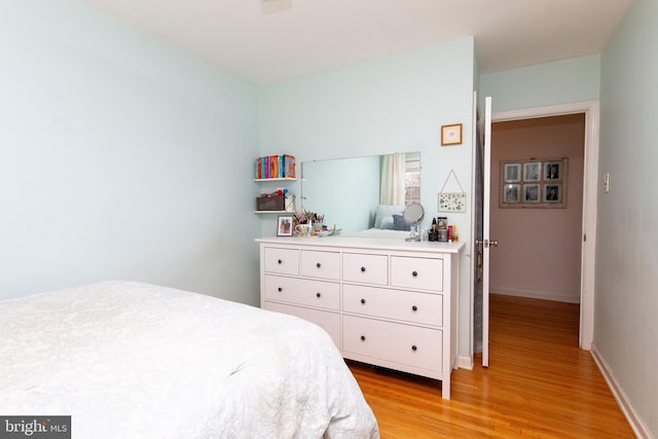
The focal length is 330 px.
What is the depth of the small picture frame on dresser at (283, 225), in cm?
298.2
